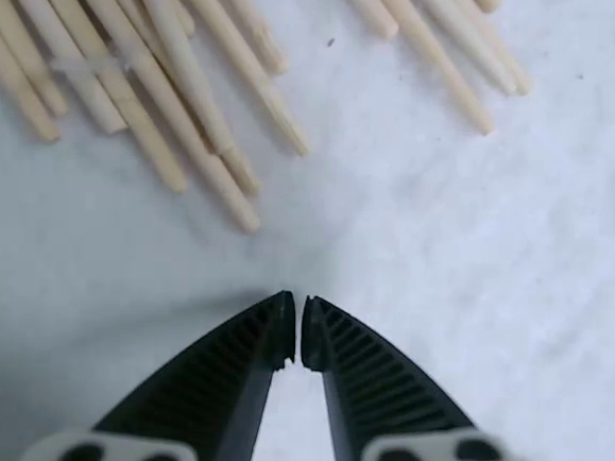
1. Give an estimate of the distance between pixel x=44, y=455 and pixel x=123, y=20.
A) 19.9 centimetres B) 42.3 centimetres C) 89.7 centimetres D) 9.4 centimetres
D)
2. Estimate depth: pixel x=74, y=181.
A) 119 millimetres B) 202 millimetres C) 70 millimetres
A)
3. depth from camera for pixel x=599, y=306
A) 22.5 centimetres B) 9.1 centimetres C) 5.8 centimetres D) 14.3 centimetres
D)
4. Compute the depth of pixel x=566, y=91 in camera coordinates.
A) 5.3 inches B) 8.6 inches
A)
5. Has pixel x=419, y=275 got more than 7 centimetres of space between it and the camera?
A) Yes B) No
A)
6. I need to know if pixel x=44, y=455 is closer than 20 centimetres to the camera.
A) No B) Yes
B)
